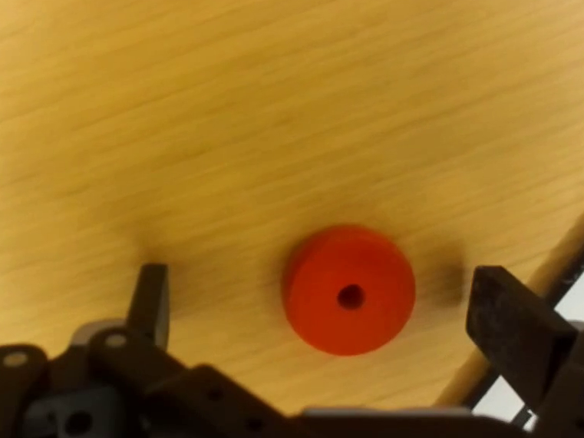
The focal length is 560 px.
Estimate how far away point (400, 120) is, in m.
0.15
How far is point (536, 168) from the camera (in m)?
0.16
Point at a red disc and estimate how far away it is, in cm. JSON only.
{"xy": [351, 289], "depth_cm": 15.7}
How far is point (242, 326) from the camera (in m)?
0.16
